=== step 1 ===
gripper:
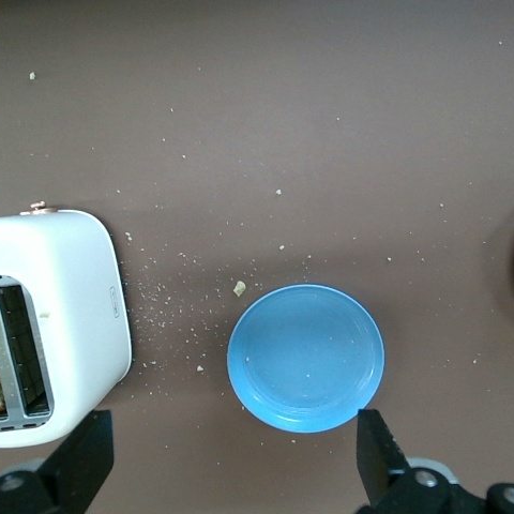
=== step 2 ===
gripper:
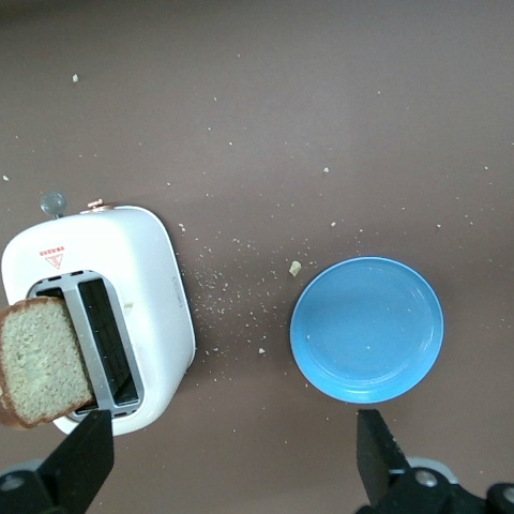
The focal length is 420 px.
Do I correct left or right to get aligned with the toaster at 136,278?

That's left.

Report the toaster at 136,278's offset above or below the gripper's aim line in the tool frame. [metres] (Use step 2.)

Jog 0.026 m up.

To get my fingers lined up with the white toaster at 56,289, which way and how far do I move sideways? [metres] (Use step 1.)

Probably 0.181 m left.

